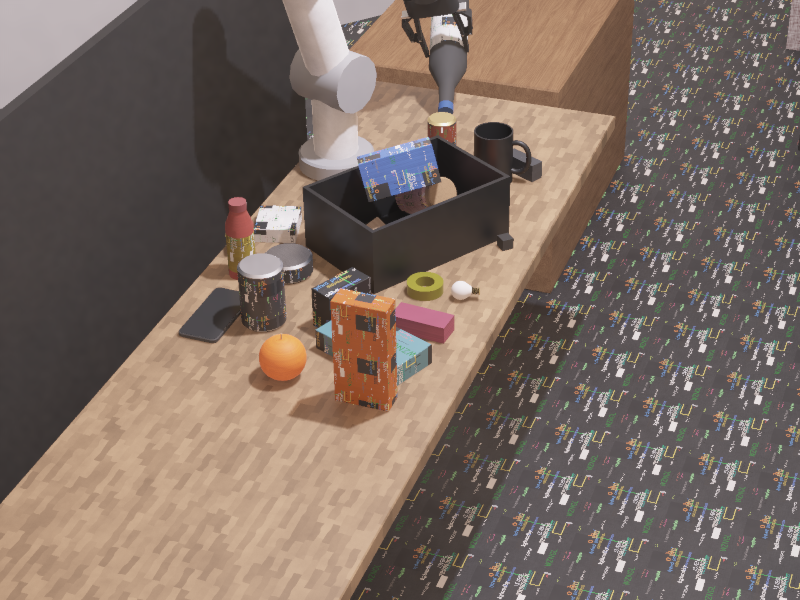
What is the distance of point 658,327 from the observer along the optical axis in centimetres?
382.8

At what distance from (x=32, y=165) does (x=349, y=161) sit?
719 mm

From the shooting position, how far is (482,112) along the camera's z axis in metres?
3.324

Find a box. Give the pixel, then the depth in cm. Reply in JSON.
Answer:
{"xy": [277, 224], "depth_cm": 291.2}

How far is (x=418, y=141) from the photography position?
2.851 m

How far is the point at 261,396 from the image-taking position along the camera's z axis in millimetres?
2533

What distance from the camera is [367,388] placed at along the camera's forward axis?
8.153ft

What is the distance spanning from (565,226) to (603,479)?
31.92 inches

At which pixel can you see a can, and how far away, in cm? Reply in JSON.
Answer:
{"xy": [294, 261], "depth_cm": 279.4}

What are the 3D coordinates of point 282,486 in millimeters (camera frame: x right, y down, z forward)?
(-168, 266, 2352)

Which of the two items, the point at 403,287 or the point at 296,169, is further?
the point at 296,169

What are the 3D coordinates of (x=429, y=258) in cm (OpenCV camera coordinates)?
(5.0, -7.1, 281.6)

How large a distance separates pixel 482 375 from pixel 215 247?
748 mm

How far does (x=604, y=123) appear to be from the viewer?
3275 millimetres

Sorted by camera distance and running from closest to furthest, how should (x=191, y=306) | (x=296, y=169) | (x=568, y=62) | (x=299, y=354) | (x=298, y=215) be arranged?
1. (x=299, y=354)
2. (x=191, y=306)
3. (x=298, y=215)
4. (x=296, y=169)
5. (x=568, y=62)

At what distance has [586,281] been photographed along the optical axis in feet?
13.118

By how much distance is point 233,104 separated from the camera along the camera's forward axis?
3.212 m

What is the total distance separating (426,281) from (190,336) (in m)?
0.412

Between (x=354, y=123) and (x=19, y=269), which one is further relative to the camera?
(x=354, y=123)
